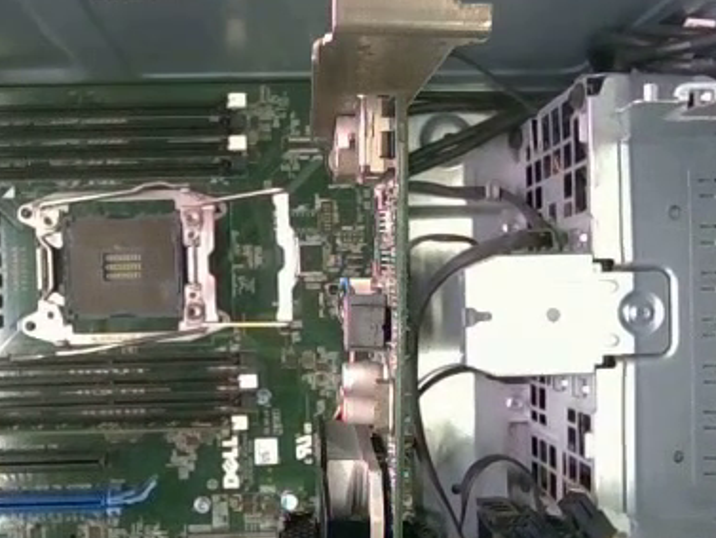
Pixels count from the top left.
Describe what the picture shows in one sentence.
The inside of a computer case is seen from above, with a green motherboard and its processor socket on the left, an upright circuit card with a metal bracket in the middle, and silver metal housing on the right.
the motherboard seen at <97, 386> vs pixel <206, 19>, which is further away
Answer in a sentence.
Looking at the motherboard seen at <97, 386> and pixel <206, 19>, the one further back is the motherboard seen at <97, 386>.
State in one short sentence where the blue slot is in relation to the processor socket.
The blue slot is below the processor socket in the picture, near the bottom left.
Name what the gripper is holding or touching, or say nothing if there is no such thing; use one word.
Unclear
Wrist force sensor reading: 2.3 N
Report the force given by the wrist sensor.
2.3 N
